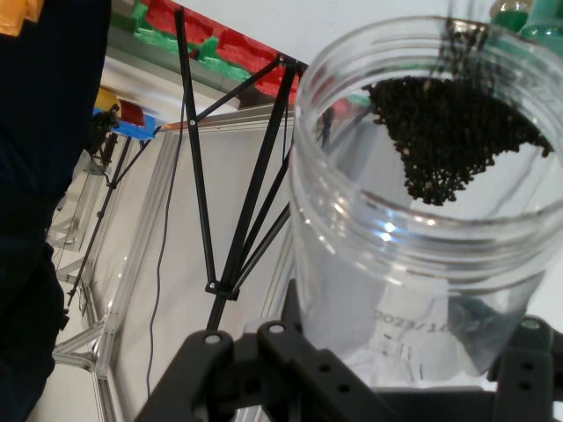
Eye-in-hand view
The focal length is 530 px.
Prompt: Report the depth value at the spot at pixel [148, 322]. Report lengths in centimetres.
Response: I'd say 200.8 cm.

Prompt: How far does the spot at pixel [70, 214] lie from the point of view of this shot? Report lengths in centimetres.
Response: It's roughly 322.6 cm from the lens.

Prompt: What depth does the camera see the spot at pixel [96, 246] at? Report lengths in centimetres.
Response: Somewhere near 308.1 cm.

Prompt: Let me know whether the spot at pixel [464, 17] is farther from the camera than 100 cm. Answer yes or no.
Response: No

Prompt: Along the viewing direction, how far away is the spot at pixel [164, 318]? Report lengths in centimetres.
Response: Estimated at 186.9 cm.

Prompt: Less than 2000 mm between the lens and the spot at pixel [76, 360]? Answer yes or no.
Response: No

